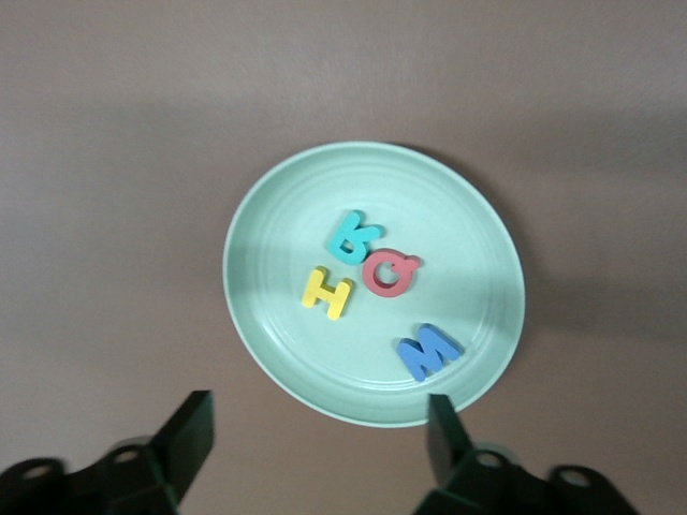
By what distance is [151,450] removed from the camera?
114mm

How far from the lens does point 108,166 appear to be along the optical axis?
0.32 meters

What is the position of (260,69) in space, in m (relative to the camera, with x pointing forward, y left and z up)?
(0.265, 0.055, 0.123)

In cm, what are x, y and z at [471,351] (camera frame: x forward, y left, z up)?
(27.3, -8.2, -5.9)

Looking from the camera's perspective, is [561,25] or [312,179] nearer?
[561,25]

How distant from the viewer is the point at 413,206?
0.850 ft

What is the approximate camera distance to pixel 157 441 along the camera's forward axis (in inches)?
4.61

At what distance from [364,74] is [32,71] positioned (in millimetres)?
258

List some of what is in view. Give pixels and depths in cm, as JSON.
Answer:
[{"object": "mint plate", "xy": [322, 365], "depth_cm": 31.7}]

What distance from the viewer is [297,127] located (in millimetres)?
270

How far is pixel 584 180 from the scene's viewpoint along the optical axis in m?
0.23

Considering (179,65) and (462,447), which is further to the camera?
(179,65)

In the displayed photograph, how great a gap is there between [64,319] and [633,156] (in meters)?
0.47

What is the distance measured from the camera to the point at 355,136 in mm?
262

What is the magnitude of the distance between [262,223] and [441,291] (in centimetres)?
12.9

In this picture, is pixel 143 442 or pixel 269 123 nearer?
pixel 143 442

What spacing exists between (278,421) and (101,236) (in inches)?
8.57

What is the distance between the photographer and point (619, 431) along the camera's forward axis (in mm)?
278
